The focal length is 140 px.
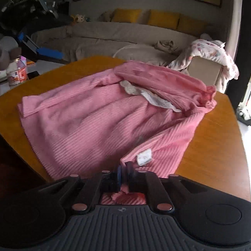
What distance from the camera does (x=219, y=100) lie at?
398mm

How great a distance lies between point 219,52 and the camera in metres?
0.699

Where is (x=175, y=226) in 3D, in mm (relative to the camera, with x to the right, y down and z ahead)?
(20, 40, 45)

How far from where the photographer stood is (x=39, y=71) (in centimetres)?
75.3

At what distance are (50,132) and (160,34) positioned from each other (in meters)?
1.692

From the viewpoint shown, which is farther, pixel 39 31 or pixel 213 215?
pixel 39 31

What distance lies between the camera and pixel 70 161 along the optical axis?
0.165 m

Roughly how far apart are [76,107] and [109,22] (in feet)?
6.677

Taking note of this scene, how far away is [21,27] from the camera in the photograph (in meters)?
0.158

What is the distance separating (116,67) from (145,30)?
1534 mm

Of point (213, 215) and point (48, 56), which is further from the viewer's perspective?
point (48, 56)

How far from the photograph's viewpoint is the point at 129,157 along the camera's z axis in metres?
0.141

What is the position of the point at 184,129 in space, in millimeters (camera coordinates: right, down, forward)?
(91, 5, 209)

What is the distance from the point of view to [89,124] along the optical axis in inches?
8.34

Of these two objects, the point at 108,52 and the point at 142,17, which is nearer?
the point at 108,52

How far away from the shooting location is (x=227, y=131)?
27.0 cm

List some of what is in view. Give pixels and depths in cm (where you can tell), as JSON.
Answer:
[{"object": "small white label", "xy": [145, 157], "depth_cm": 14.8}, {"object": "white lace collar", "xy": [149, 98]}, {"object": "smooth orange-brown wooden table", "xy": [217, 147], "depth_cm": 22.7}]

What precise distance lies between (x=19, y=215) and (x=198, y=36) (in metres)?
1.783
